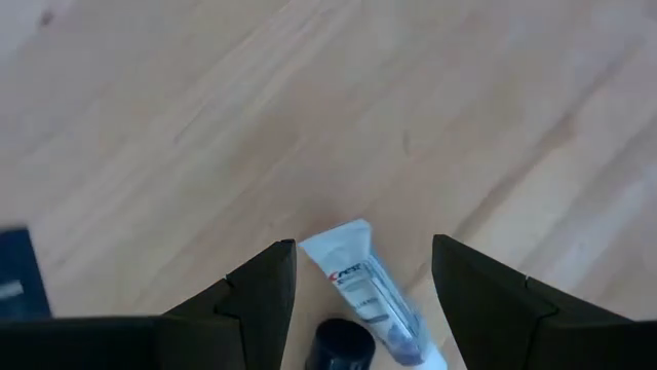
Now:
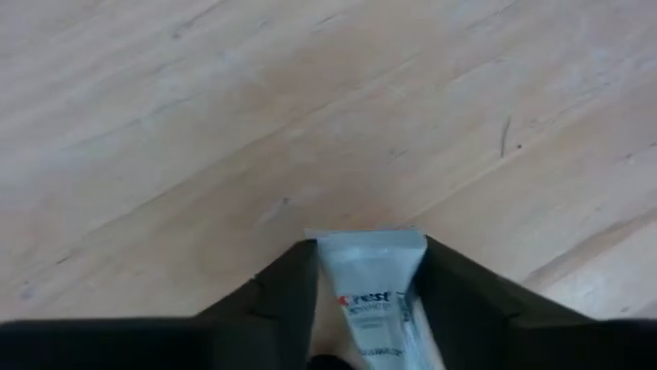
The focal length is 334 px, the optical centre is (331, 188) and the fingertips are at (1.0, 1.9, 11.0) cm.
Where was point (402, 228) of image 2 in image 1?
[353, 219]
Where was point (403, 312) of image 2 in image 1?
[371, 273]
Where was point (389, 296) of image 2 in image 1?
[360, 266]
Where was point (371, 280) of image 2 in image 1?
[345, 259]
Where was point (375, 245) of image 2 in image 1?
[339, 237]
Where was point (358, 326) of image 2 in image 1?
[346, 291]
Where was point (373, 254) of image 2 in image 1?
[340, 243]
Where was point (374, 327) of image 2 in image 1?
[356, 289]
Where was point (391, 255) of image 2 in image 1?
[352, 239]
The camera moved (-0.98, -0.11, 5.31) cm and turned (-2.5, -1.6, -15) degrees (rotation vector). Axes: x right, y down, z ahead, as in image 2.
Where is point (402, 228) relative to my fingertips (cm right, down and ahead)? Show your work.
In image 1: (353, 219)
Lens distortion: small
Without the rotation = (353, 219) rotated by (2.5, 1.6, 15) degrees = (355, 210)
Disparity in x = 355 - 402 = -47 px
Pixels from centre = 355 - 331 = 24 px
Depth = (focal length · move right - pixels from centre · move ahead) / disparity = (334 · (-0.98) - 24 · 5.31) / (-47) = (-327.32 - 127.44) / (-47) = -454.76 / (-47) = 9.7 cm
Right of the camera = (x - centre x) · depth / focal length = (402 - 331) · 9.7 / 334 = 2.1 cm
Down from the camera = (y - centre y) · depth / focal length = (228 - 188) · 9.7 / 334 = 1.2 cm
From the fingertips = (right, down, depth) - fingertips = (2.1, 1.2, 9.7) - (1.0, 1.9, 11.0) = (1.1, -0.7, -1.3) cm
If I closed now, would that point be between the fingertips? maybe
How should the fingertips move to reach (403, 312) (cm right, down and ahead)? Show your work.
In image 1: (371, 273)
Lens distortion: small
Without the rotation = (371, 273) rotated by (2.5, 1.6, 15) degrees = (359, 267)
Disparity in y = 267 - 312 = -45 px
Pixels from centre = 267 - 188 = 79 px
Depth = (focal length · move down - pixels from centre · move ahead) / disparity = (334 · (-0.11) - 79 · 5.31) / (-45) = (-36.74 - 419.49) / (-45) = -456.23 / (-45) = 10.1 cm
Right of the camera = (x - centre x) · depth / focal length = (403 - 331) · 10.1 / 334 = 2.2 cm
Down from the camera = (y - centre y) · depth / focal length = (312 - 188) · 10.1 / 334 = 3.7 cm
From the fingertips = (right, down, depth) - fingertips = (2.2, 3.7, 10.1) - (1.0, 1.9, 11.0) = (1.2, 1.8, -0.9) cm
If I closed now, would that point be between the fingertips? maybe
